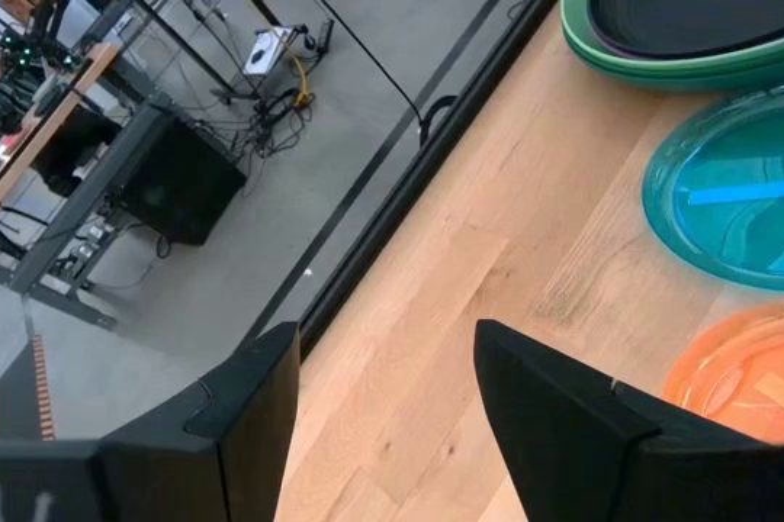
Relative to where the hand is now, is the flat cyan-blue plate located at column 729, row 189 left or right?
right
depth from camera for the flat cyan-blue plate located at column 729, row 189
Answer in mm.
306 mm
